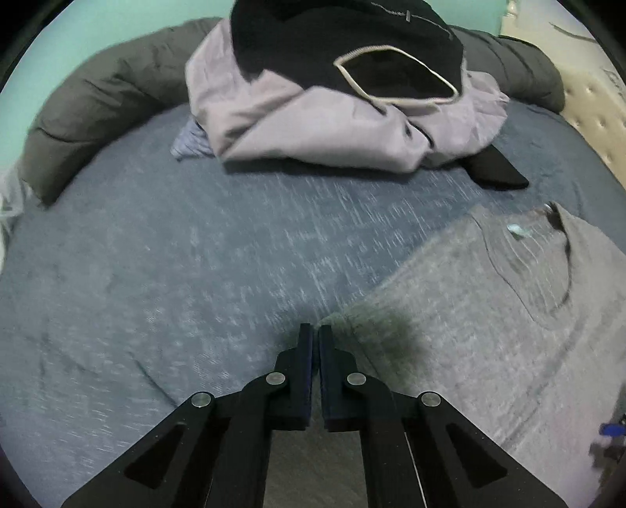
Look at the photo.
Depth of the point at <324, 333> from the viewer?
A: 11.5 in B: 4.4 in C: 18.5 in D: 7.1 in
B
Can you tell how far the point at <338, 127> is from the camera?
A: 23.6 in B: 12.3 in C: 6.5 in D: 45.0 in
C
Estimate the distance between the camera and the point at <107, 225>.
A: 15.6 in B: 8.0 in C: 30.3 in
B
